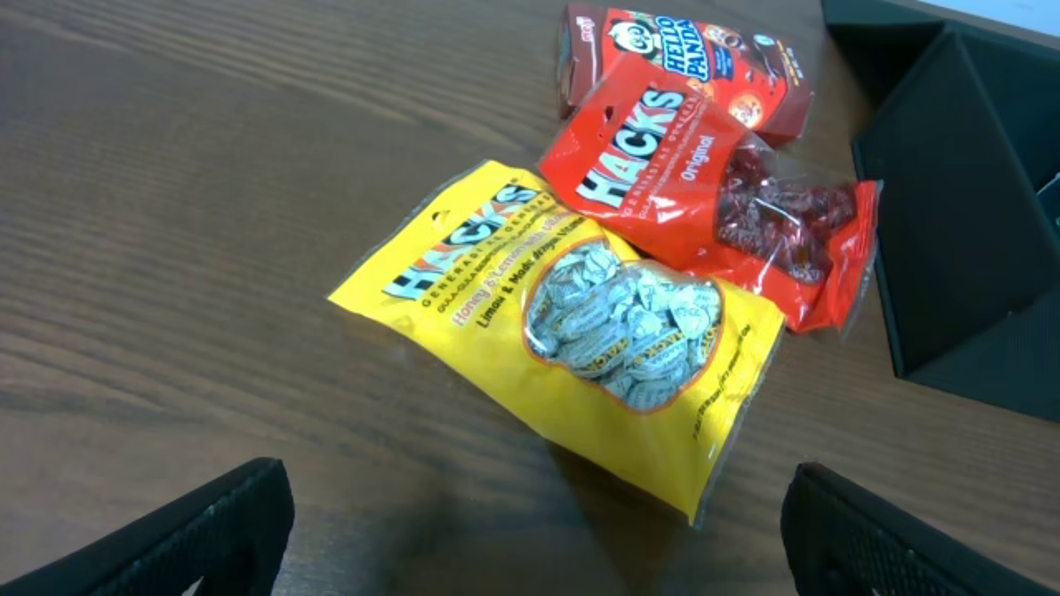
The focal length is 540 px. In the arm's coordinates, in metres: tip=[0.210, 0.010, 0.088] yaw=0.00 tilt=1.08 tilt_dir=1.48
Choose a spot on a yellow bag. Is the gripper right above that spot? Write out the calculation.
Yellow bag: at (616, 348)
Where the gripper would land: (479, 575)
Offset right in the image ~ 0.041 m
Offset up in the image ~ 0.067 m
Image right, in the arm's axes = (cos(yaw), sin(yaw)) = (cos(0.00), sin(0.00)) = (1.000, 0.000)
Image up, in the arm's axes = (-sin(yaw), cos(yaw)) = (0.000, 1.000)
Move = offset right * image right + offset up * image up = 0.041 * (1.000, 0.000) + 0.067 * (0.000, 1.000) = (0.041, 0.067) m
New position = tip + move = (0.210, 0.010) + (0.041, 0.067) = (0.251, 0.077) m
Length of the move = sqrt(0.041**2 + 0.067**2) = 0.079 m
Lined up (within 0.02 m)? 0.079 >= 0.02, so no
